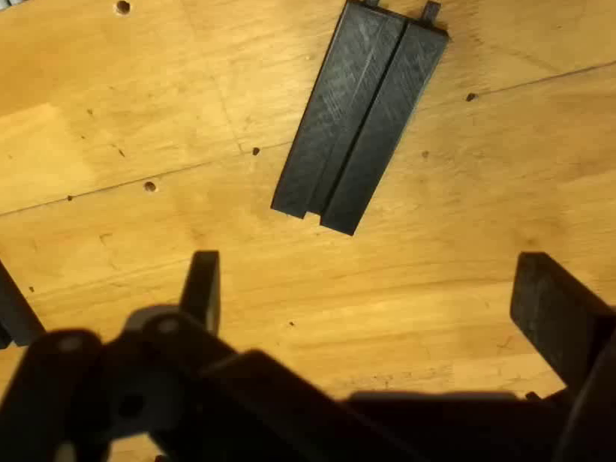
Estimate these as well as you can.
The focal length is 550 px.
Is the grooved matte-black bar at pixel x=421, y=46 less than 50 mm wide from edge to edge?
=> yes
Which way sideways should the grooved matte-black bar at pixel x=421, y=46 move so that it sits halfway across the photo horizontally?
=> left
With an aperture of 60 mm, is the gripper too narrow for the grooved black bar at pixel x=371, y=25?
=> no
